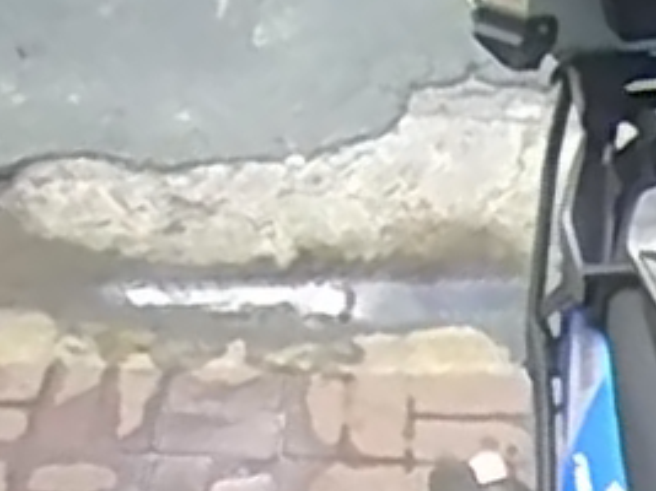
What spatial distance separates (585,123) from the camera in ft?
4.820

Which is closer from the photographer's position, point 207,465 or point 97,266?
point 207,465

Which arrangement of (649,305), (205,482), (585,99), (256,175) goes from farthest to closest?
(256,175) → (205,482) → (585,99) → (649,305)

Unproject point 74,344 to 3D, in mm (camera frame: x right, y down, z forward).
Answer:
(-455, 179, 2609)

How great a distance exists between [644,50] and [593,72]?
61mm

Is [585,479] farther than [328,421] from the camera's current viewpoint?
No

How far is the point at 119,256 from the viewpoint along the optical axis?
2.830 meters

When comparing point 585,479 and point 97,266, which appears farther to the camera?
point 97,266

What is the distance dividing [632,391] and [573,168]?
1.137 feet

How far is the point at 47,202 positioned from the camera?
2.919m

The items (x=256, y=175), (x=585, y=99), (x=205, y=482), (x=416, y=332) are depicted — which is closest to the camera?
(x=585, y=99)

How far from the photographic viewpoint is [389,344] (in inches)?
102.34

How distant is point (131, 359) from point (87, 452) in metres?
0.248

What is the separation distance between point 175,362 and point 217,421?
8.02 inches

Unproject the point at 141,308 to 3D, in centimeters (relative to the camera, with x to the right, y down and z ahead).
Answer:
(-35.0, 11.8, 272.1)

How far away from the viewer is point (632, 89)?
145.0cm

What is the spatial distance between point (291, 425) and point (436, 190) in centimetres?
72.0

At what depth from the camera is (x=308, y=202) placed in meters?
2.920

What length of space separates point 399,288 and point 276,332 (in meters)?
0.273

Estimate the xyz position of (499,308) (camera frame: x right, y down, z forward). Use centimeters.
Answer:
(31.7, 11.6, 268.2)

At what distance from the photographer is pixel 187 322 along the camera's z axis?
2663 mm

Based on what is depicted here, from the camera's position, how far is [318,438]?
2.367 metres

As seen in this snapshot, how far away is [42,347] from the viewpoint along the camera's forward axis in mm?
2600
